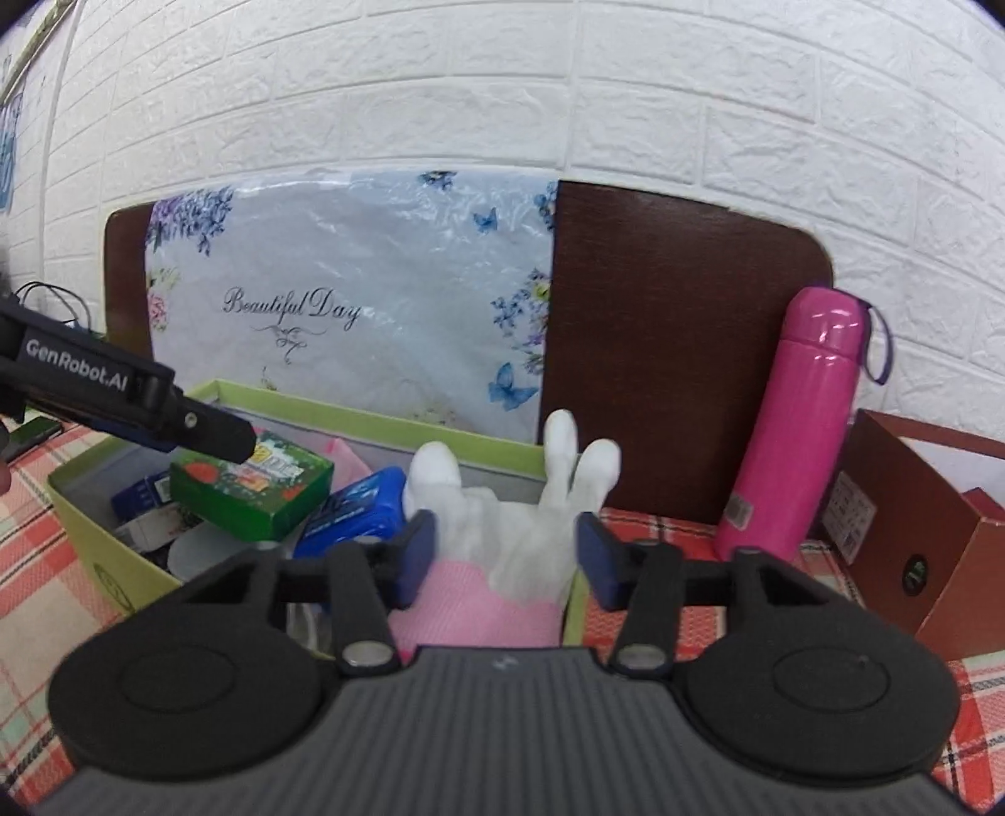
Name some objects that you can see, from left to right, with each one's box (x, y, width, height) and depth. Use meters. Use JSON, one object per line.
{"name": "light green storage box", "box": [48, 381, 496, 233], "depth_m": 0.241}
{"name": "blue plastic packet", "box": [111, 471, 60, 53], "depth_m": 0.195}
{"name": "green box", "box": [170, 431, 164, 111], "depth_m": 0.175}
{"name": "blue plastic packet", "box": [293, 467, 113, 90], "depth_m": 0.193}
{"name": "pink thermos bottle", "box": [714, 287, 179, 274], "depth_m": 0.253}

